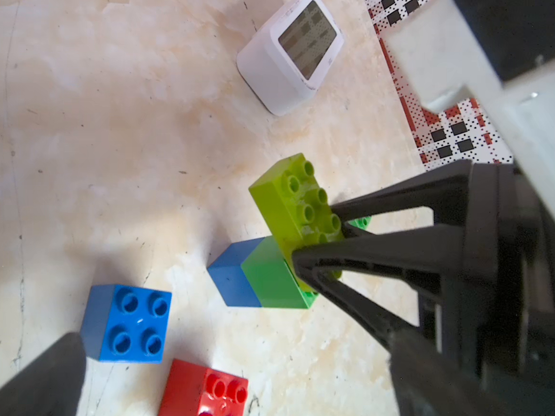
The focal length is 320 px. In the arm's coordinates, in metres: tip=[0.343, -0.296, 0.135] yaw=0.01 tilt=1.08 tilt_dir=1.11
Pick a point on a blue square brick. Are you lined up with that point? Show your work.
Blue square brick: pixel (127, 324)
Going straight down, the gripper lands at: (128, 342)
Error right in the image ~ 0.000 m
Error up in the image ~ 0.007 m
Image right, in the arm's axes = (cos(yaw), sin(yaw)) = (cos(0.01), sin(0.01)) = (1.000, 0.010)
Image up, in the arm's axes = (-sin(yaw), cos(yaw)) = (-0.010, 1.000)
Move = error right * image right + error up * image up = 0.000 * (1.000, 0.010) + 0.007 * (-0.010, 1.000) = (0.000, 0.007) m
Goal = tip + move = (0.343, -0.296) + (0.000, 0.007) = (0.343, -0.289) m
Length of the move = sqrt(0.000**2 + 0.007**2) = 0.007 m
Lined up (within 0.02 m)? 0.007 < 0.02, so yes
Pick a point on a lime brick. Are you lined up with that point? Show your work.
Lime brick: pixel (293, 202)
Going straight down, the gripper lands at: (128, 342)
Error right in the image ~ 0.053 m
Error up in the image ~ 0.059 m
Image right, in the arm's axes = (cos(yaw), sin(yaw)) = (cos(0.01), sin(0.01)) = (1.000, 0.010)
Image up, in the arm's axes = (-sin(yaw), cos(yaw)) = (-0.010, 1.000)
Move = error right * image right + error up * image up = 0.053 * (1.000, 0.010) + 0.059 * (-0.010, 1.000) = (0.052, 0.060) m
Goal = tip + move = (0.343, -0.296) + (0.052, 0.060) = (0.395, -0.236) m
Length of the move = sqrt(0.052**2 + 0.060**2) = 0.079 m
Lined up (within 0.02 m)? 0.079 >= 0.02, so no
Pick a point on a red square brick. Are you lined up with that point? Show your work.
Red square brick: pixel (203, 400)
Going straight down, the gripper lands at: (128, 342)
Error right in the image ~ 0.048 m
Error up in the image ~ -0.026 m
Image right, in the arm's axes = (cos(yaw), sin(yaw)) = (cos(0.01), sin(0.01)) = (1.000, 0.010)
Image up, in the arm's axes = (-sin(yaw), cos(yaw)) = (-0.010, 1.000)
Move = error right * image right + error up * image up = 0.048 * (1.000, 0.010) + (-0.026) * (-0.010, 1.000) = (0.048, -0.026) m
Goal = tip + move = (0.343, -0.296) + (0.048, -0.026) = (0.391, -0.322) m
Length of the move = sqrt(0.048**2 + (-0.026)**2) = 0.055 m
Lined up (within 0.02 m)? 0.055 >= 0.02, so no
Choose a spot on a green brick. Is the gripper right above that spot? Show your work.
Green brick: pixel (272, 283)
Going straight down, the gripper lands at: (128, 342)
Error right in the image ~ 0.079 m
Error up in the image ~ 0.028 m
Image right, in the arm's axes = (cos(yaw), sin(yaw)) = (cos(0.01), sin(0.01)) = (1.000, 0.010)
Image up, in the arm's axes = (-sin(yaw), cos(yaw)) = (-0.010, 1.000)
Move = error right * image right + error up * image up = 0.079 * (1.000, 0.010) + 0.028 * (-0.010, 1.000) = (0.079, 0.029) m
Goal = tip + move = (0.343, -0.296) + (0.079, 0.029) = (0.422, -0.267) m
Length of the move = sqrt(0.079**2 + 0.029**2) = 0.084 m
Lined up (within 0.02 m)? 0.084 >= 0.02, so no
